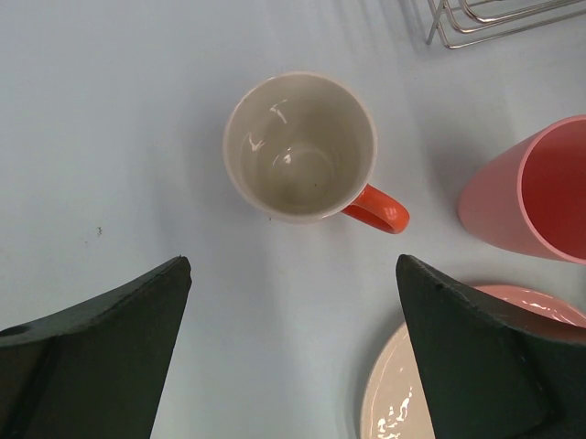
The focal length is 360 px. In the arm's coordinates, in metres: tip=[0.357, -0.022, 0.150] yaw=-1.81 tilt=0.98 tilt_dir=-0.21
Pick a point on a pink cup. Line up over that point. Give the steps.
Pink cup: pixel (522, 205)
Going straight down, the gripper lands at: (301, 261)
Gap right in the image ≈ 0.117 m
Gap up in the image ≈ 0.030 m
Image right, in the arm's axes = (cos(yaw), sin(yaw)) = (cos(-1.81), sin(-1.81)) = (-0.237, -0.972)
Image up, in the arm's axes = (-sin(yaw), cos(yaw)) = (0.972, -0.237)
Move = gap right · image right + gap up · image up = 0.117 · (-0.237, -0.972) + 0.030 · (0.972, -0.237) = (0.001, -0.121) m
New position = tip + move = (0.357, -0.022) + (0.001, -0.121) = (0.358, -0.143) m
Distance to move = √(0.001² + (-0.121)²) = 0.121 m
Lined up before the move (within 0.02 m)? 0.121 ≥ 0.02, so no
